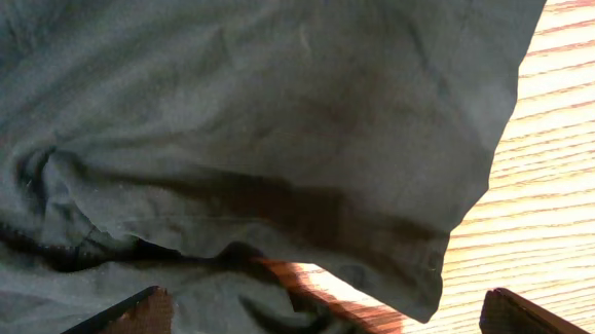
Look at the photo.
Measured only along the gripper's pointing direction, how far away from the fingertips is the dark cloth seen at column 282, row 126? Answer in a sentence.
Along the gripper's pointing direction, the dark cloth seen at column 282, row 126 lies ahead of the fingertips by 9.4cm.
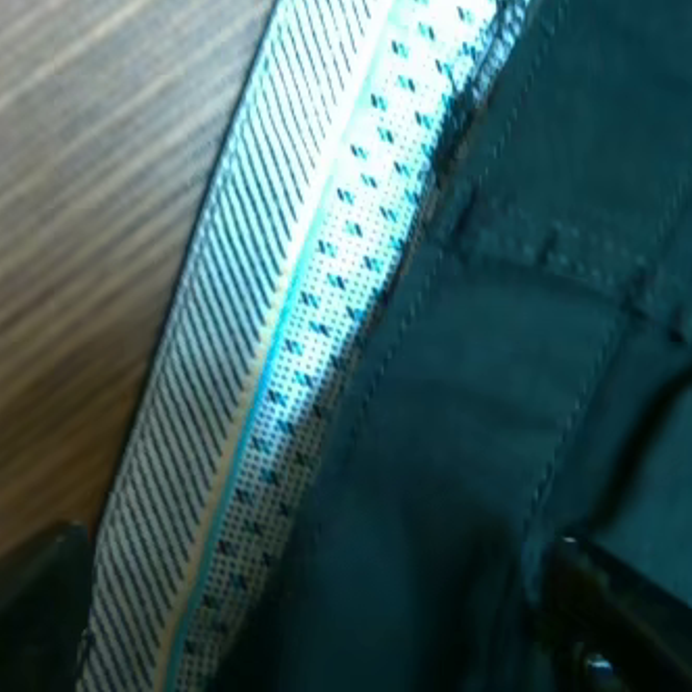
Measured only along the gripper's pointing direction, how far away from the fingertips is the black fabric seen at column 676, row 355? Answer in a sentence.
Along the gripper's pointing direction, the black fabric lies ahead of the fingertips by 4.6cm.
